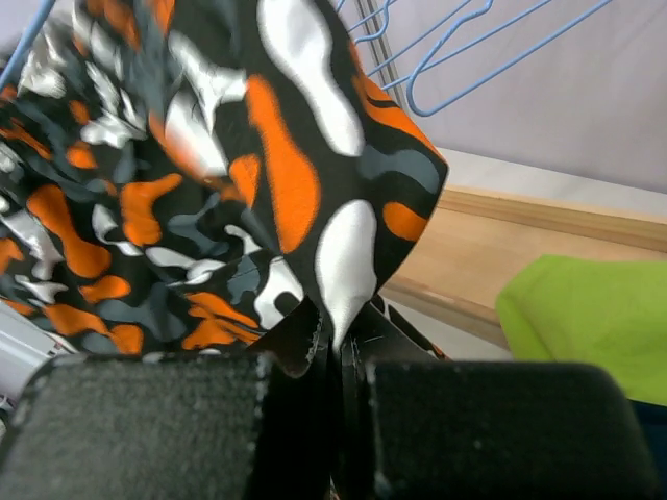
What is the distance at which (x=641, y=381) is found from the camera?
0.252 meters

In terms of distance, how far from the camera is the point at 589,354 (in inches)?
10.74

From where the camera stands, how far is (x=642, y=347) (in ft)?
0.837

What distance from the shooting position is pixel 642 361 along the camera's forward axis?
255 mm

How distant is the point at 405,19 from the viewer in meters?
0.486

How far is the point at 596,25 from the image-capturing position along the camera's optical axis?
0.367 meters

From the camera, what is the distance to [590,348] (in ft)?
0.899

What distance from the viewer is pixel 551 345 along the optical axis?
303mm

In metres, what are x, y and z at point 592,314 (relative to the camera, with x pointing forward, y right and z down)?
(0.281, 0.194, 0.043)

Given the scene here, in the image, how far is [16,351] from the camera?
0.465m
